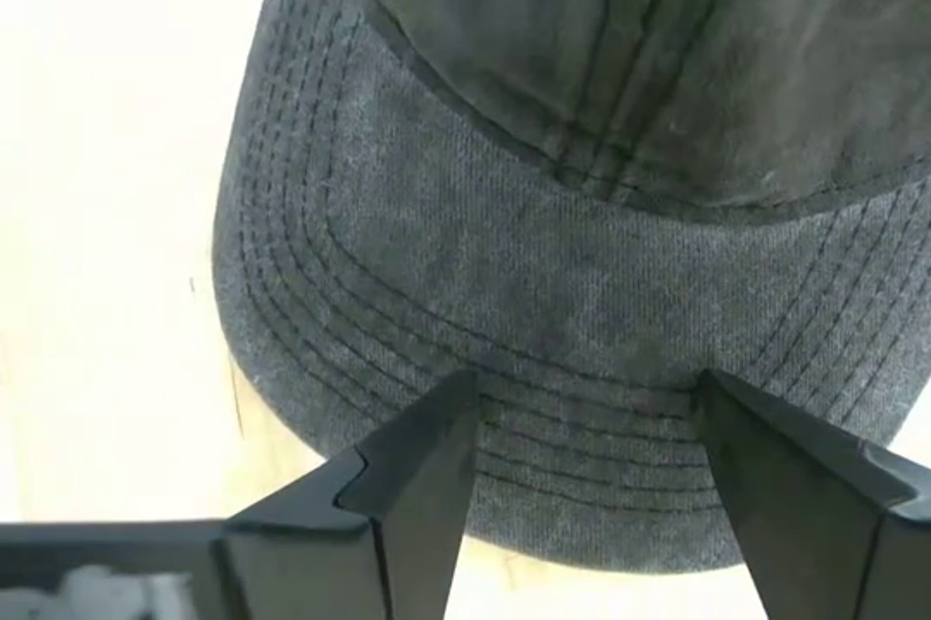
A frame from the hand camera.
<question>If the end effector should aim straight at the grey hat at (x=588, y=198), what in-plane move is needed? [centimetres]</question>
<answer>0.4 cm left, 3.9 cm up.</answer>
